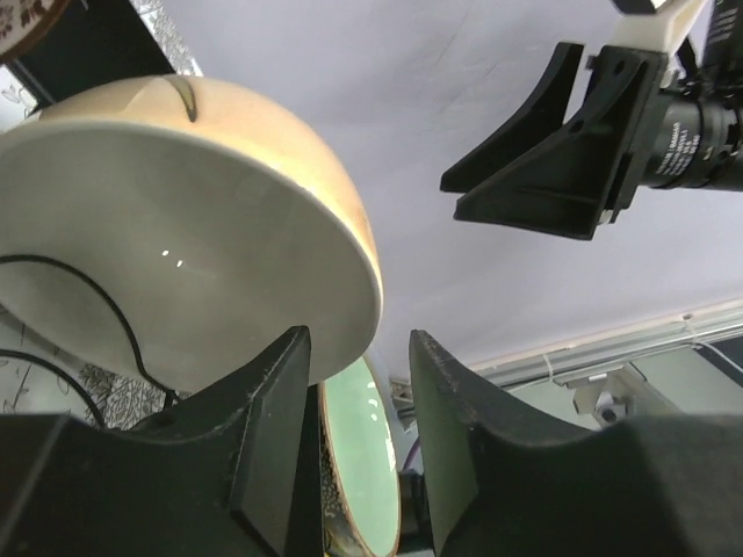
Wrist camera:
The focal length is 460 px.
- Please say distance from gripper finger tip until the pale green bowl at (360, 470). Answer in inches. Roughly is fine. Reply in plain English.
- Roughly 6 in.
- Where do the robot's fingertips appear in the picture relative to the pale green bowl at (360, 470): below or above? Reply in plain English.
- The robot's fingertips appear above the pale green bowl at (360, 470) in the picture.
